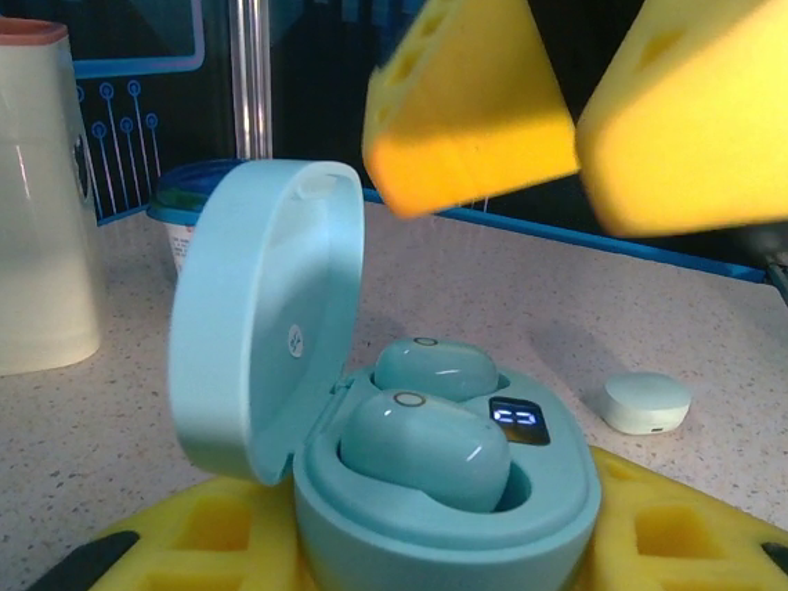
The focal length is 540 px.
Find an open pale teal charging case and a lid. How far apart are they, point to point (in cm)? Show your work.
Open pale teal charging case: pixel (447, 562), depth ≈ 5.2 cm
Lid: pixel (267, 312), depth ≈ 6.5 cm
Offset in the image plane ≈ 3.2 cm
Depth offset = 6.5 - 5.2 = 1.3 cm
Distance = sqrt(offset in the image plane^2 + depth offset^2) = sqrt(3.2^2 + 1.3^2) = 3.5 cm
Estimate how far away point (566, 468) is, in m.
0.066
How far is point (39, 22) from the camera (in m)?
0.360
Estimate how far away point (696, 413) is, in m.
0.377
